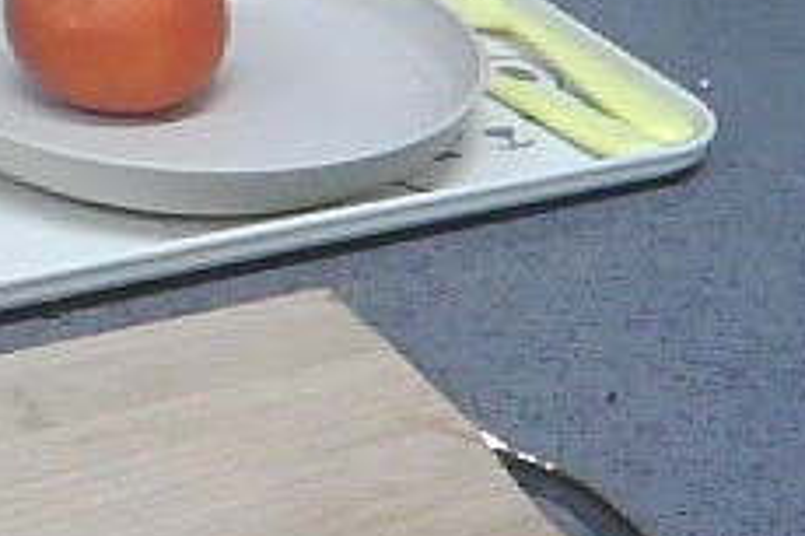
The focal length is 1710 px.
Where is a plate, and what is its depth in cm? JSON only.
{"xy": [344, 82], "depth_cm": 62.6}
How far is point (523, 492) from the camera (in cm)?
41.5
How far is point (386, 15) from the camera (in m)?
0.64
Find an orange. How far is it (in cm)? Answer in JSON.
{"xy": [113, 1], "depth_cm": 53.5}
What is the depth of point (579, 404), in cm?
47.8
